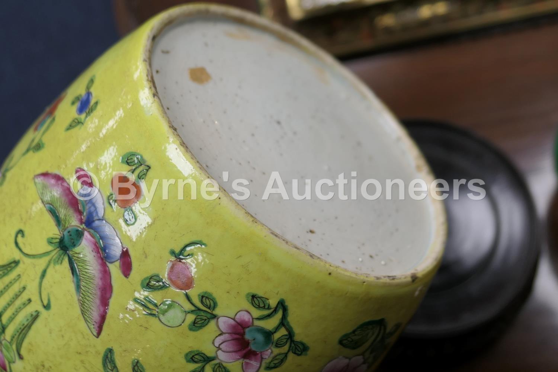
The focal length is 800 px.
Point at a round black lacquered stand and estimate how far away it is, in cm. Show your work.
Location: (471, 251)
Endpoints: (456, 363), (485, 140)
Size in the image = √((485 − 456)² + (363 − 140)²) = 225 px
Real size ≈ 11.2 cm
Depth = focal length × real size / size in the image = 800 × 11.2 / 225 = 39.8 cm
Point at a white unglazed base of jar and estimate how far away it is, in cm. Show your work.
Location: (293, 139)
Endpoints: (166, 28), (425, 255)
Size in the image = √((425 − 166)² + (255 − 28)²) = 344 px
Real size ≈ 12.8 cm
Depth = focal length × real size / size in the image = 800 × 12.8 / 344 = 29.8 cm
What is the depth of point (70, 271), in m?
0.27
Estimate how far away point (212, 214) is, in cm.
24.9
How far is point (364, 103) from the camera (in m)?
0.34
